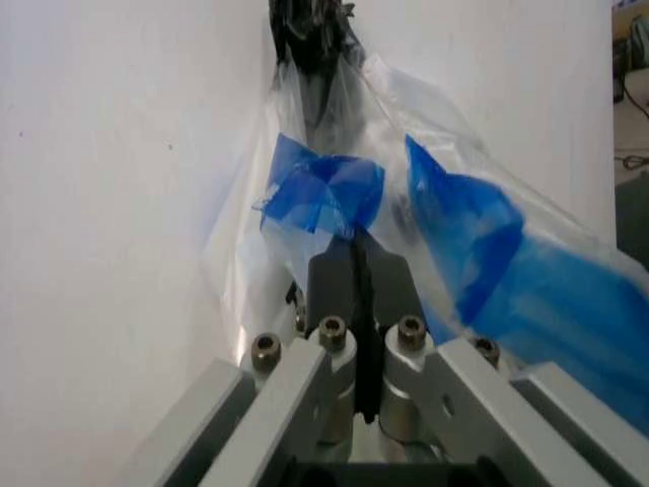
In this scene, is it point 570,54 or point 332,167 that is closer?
point 332,167

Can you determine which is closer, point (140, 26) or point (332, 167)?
point (332, 167)

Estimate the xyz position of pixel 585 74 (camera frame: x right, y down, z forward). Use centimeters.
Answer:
(38.3, -19.1, 48.2)

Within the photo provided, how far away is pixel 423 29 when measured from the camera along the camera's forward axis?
346mm

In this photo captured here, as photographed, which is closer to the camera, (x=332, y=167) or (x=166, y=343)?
(x=332, y=167)

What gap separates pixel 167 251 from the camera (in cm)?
26.1

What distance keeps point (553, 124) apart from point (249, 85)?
425mm

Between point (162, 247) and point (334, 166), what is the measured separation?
0.570ft

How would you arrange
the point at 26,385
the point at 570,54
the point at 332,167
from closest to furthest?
the point at 332,167 → the point at 26,385 → the point at 570,54

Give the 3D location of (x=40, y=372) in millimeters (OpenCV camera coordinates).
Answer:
(-202, 66, 232)

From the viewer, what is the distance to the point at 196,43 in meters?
0.25

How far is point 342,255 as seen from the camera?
119 millimetres

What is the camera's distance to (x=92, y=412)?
0.25 m

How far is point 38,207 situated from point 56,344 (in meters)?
0.07

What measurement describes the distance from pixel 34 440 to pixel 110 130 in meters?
0.17

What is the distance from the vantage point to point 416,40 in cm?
34.3

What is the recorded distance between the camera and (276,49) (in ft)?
0.90

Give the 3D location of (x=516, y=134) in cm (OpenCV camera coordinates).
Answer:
(25.0, -11.0, 42.7)

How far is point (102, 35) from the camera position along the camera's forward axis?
9.00 inches

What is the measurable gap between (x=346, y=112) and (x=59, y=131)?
0.690 ft

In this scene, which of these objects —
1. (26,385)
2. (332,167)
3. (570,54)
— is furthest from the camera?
(570,54)

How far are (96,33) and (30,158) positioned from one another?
7.7 cm

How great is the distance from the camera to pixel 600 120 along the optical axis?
1.677 ft
